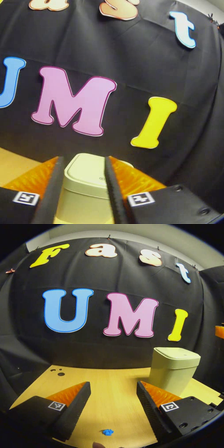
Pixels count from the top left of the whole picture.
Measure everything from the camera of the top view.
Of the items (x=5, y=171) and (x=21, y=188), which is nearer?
(x=21, y=188)

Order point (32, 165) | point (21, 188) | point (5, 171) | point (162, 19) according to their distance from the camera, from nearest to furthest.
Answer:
point (21, 188) → point (5, 171) → point (162, 19) → point (32, 165)

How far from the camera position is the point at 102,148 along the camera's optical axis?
69.1cm

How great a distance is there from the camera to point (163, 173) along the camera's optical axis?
79.0 cm

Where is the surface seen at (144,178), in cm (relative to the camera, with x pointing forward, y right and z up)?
(10.9, 3.1, -6.5)

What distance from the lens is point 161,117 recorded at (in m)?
0.670

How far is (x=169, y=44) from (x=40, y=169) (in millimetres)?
761

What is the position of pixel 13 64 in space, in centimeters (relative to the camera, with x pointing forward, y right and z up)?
(50.5, -44.9, 24.6)

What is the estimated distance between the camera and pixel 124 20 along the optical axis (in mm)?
561

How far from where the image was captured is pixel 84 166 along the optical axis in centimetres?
39.5

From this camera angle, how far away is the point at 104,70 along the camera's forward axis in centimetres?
59.2

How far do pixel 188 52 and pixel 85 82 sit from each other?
58.7cm

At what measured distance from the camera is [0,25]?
0.416 m

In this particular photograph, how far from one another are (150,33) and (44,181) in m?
0.745

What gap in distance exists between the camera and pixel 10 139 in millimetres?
656

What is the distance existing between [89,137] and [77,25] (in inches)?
23.92

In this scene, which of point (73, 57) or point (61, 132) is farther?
point (61, 132)

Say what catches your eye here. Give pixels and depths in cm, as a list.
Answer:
- bin (84, 188): 29.8 cm
